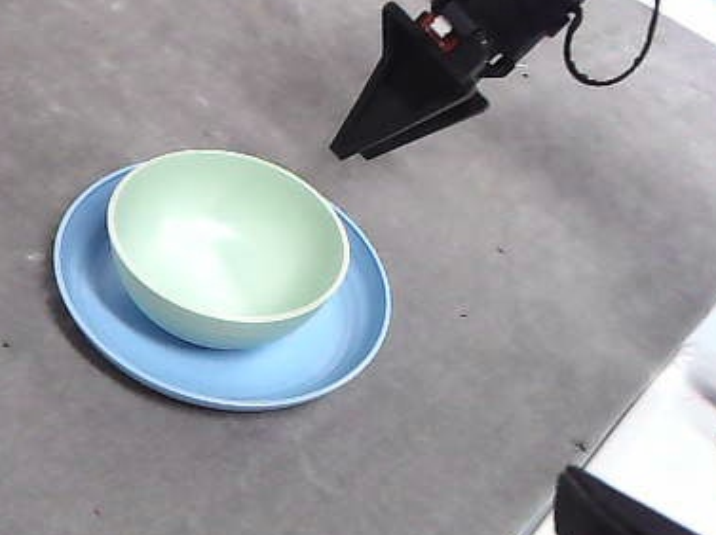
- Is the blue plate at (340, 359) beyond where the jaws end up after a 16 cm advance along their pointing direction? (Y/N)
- Y.
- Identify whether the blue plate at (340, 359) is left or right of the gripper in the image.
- I'd say right.
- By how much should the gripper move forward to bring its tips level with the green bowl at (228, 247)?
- About 0.417 m, forward only.
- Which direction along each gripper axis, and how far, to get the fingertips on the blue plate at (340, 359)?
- Go 0.056 m right, 0.139 m down and 0.343 m forward.
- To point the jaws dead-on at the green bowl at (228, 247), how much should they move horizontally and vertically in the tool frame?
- The in-plane displacement from the gripper axis to the green bowl at (228, 247) amounts to 0.009 m left and 0.095 m down.
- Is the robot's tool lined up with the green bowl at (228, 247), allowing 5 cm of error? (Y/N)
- N.
